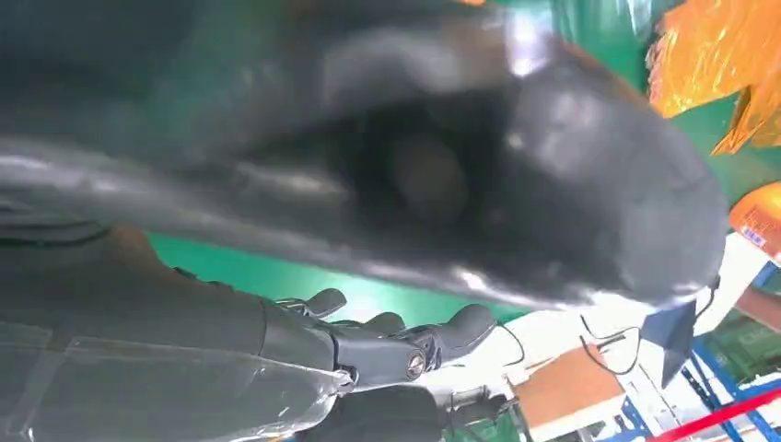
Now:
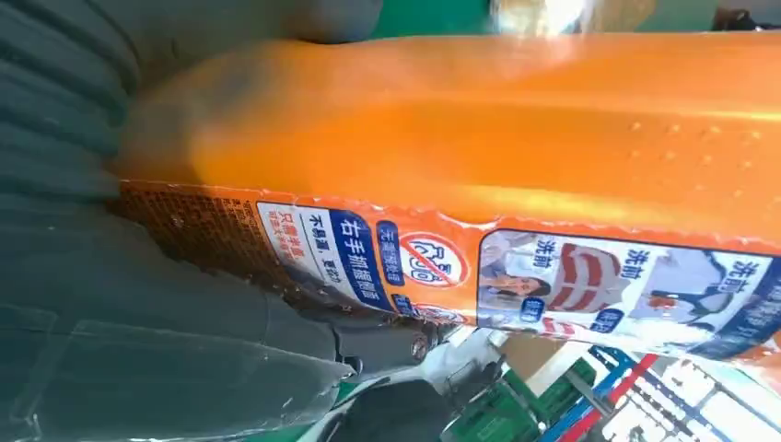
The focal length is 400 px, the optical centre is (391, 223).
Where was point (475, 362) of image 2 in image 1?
[484, 388]
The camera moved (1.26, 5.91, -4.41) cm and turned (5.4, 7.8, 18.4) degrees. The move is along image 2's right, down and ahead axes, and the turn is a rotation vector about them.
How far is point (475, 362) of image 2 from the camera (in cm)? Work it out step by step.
In image 1: (484, 388)
Lens distortion: small
Corrected for the turn = (484, 388) rotated by (-5.4, -7.8, -18.4) degrees = (485, 397)
Parallax in y = 397 - 362 = 35 px
Pixels from centre = 397 - 223 = 174 px
Depth = (focal length * move down - pixels from centre * move ahead) / parallax = (400 * 5.91 - 174 * (-4.41)) / 35 = (2364 - (-767.34)) / 35 = 3131.34 / 35 = 89.5 cm
